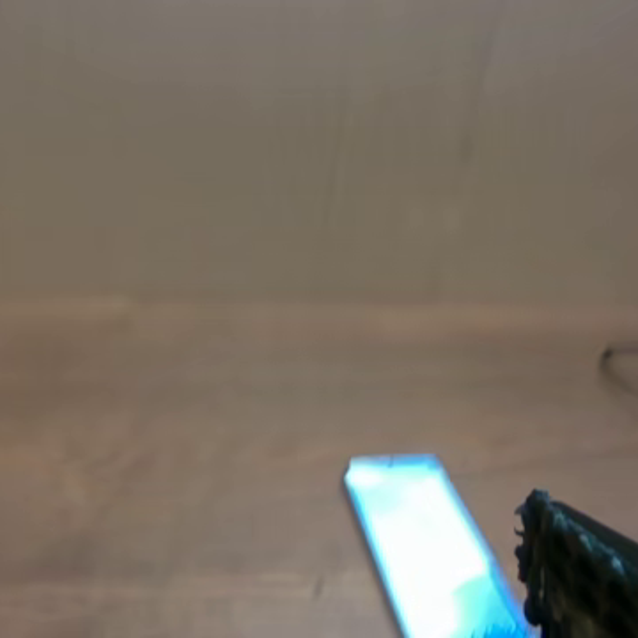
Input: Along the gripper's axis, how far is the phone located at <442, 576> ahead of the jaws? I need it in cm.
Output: About 18.9 cm.
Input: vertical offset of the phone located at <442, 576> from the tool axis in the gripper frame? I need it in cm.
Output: Down by 23.9 cm.
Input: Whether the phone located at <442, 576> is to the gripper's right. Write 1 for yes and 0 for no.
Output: 1
